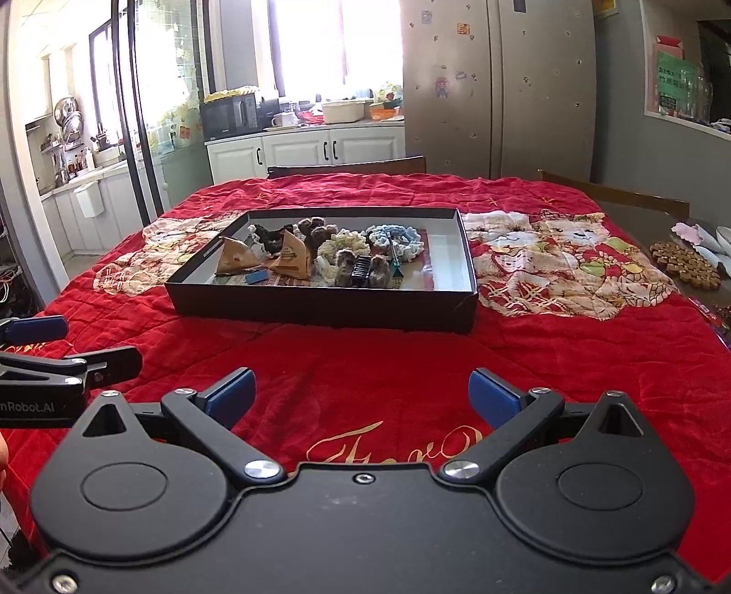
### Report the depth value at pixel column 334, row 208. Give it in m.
0.48

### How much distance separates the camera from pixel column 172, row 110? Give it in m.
1.80

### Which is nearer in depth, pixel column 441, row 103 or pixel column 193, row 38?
pixel column 441, row 103

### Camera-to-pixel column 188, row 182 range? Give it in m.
2.09

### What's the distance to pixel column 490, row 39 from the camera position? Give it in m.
1.09

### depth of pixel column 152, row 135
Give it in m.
1.65

